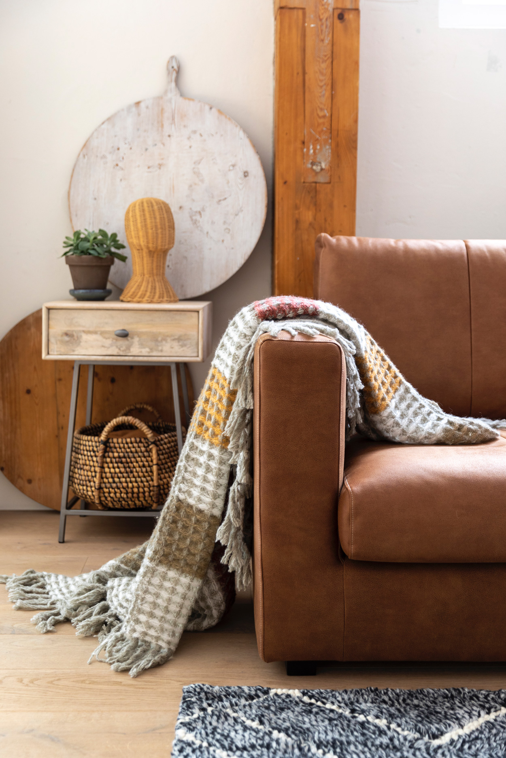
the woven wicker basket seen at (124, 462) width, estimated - 0.30m.
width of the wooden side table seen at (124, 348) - 0.38m.
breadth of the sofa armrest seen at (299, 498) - 0.14m.
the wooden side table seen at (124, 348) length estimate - 0.60m.
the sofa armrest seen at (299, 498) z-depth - 1.60m.
